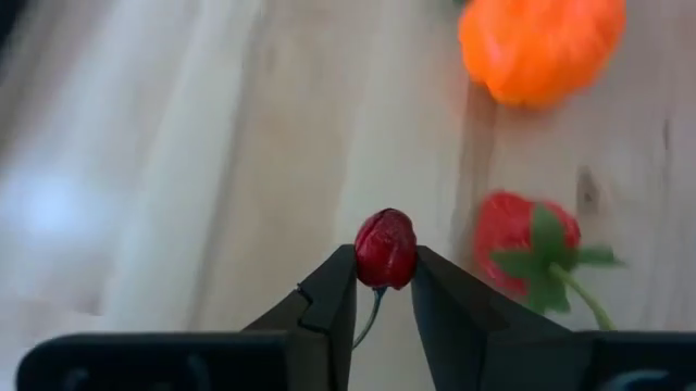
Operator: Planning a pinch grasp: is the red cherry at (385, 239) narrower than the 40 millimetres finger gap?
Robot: Yes.
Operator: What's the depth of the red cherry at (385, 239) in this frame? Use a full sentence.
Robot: The distance from the camera to the red cherry at (385, 239) is 95 millimetres.
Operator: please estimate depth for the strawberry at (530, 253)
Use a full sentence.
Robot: From where the picture was taken, the strawberry at (530, 253) is about 102 millimetres away.
